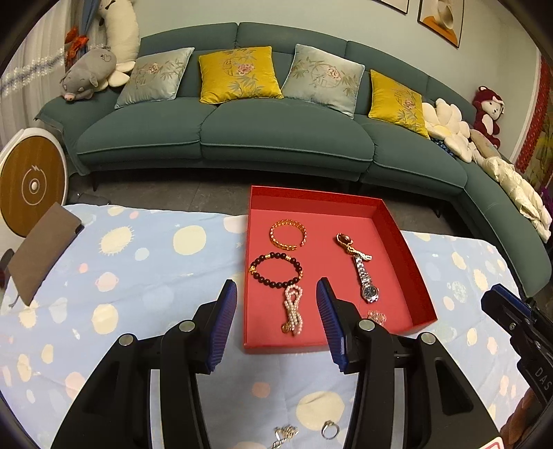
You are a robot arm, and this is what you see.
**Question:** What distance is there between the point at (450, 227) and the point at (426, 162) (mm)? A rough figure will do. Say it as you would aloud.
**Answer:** Five hundred ninety millimetres.

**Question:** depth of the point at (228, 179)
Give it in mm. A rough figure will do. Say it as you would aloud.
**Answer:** One thousand seventy-nine millimetres.

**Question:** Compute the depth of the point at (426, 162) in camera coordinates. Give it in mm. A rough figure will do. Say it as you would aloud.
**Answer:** Eight hundred six millimetres.

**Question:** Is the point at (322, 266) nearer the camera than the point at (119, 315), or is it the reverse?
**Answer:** The point at (119, 315).

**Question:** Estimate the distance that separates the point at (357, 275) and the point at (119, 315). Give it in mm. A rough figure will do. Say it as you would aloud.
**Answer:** Three hundred thirty-eight millimetres.

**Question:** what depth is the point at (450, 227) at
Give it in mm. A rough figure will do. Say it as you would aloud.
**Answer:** One thousand seventy-nine millimetres.

